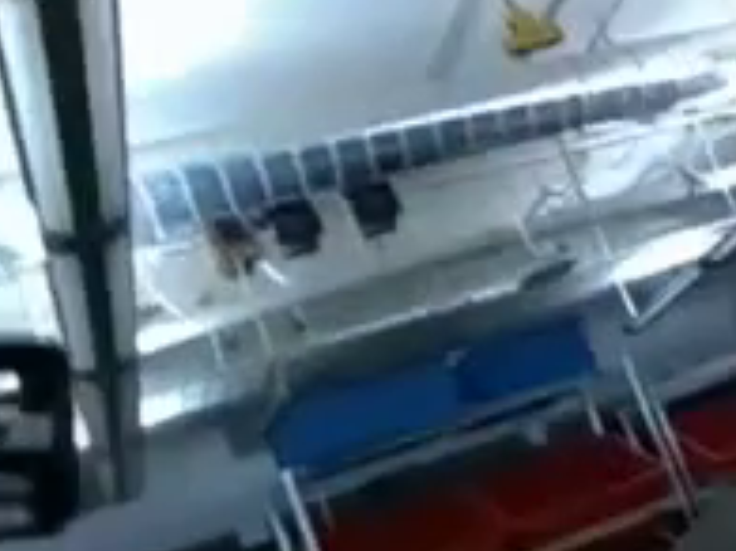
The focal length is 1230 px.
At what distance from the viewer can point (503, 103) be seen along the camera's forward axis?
4.468m

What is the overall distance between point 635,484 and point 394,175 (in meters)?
1.684

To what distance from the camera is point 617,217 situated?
4.786 metres

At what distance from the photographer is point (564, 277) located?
4.720 metres

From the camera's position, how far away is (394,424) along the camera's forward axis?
3.721 meters

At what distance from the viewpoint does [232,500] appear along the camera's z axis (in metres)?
4.214

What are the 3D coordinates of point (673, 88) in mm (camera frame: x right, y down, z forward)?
(1195, -735, 4667)

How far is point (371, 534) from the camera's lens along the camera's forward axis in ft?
11.984

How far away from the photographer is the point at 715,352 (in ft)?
14.862

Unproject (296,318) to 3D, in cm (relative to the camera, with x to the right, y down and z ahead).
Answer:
(-23.0, 16.2, 465.8)

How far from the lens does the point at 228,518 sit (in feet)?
13.756

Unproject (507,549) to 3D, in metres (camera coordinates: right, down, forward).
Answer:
(0.420, 0.813, 3.607)

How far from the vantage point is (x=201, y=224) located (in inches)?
178.72
